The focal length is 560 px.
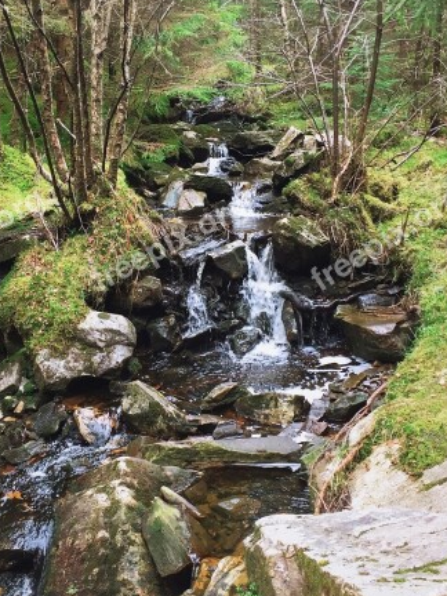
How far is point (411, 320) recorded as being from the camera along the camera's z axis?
7399 millimetres

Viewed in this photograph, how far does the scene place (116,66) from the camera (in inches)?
555

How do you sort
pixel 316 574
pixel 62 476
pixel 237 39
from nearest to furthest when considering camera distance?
pixel 316 574 → pixel 62 476 → pixel 237 39

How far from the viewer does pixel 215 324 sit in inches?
341

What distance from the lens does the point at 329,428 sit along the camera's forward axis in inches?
234

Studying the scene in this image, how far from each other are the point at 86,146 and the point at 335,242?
14.0 ft

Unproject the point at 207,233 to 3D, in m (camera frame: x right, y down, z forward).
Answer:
(-0.31, -1.24, 10.79)

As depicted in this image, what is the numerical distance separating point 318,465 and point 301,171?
885 cm

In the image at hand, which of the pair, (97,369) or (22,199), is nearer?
(97,369)

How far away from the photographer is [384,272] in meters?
8.93

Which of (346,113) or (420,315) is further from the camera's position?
(346,113)

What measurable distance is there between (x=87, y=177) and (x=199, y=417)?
4.23m

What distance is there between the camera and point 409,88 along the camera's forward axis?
14785 mm

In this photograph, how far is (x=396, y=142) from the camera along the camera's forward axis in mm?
14398

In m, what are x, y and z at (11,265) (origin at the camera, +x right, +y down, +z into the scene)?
(-3.37, -0.52, 8.81)

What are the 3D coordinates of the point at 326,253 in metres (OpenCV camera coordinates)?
(1.68, -0.74, 9.26)

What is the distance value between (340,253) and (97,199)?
4002 mm

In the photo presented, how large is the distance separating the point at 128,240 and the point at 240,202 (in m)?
4.99

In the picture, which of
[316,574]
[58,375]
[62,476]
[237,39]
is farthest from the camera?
[237,39]

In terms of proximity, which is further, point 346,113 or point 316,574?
point 346,113

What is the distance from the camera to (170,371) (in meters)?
7.60

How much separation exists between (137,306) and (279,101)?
1661 centimetres

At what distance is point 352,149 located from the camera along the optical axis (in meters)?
10.2
